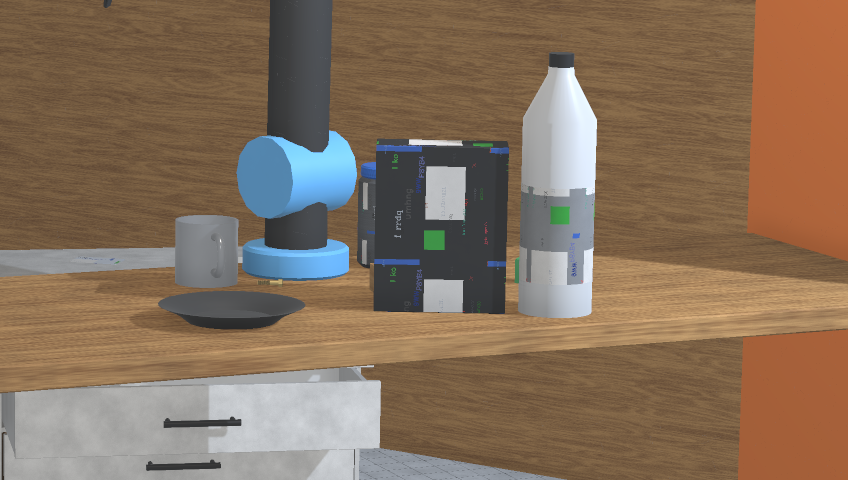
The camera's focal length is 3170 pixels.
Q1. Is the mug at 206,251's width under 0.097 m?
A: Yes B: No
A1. A: Yes

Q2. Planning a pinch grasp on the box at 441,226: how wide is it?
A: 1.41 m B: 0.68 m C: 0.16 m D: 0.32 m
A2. C: 0.16 m

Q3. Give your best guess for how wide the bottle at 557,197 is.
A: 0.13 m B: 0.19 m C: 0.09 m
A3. C: 0.09 m

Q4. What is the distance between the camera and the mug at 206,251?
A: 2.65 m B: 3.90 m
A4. B: 3.90 m

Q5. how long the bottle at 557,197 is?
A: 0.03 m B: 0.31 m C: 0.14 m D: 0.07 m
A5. B: 0.31 m

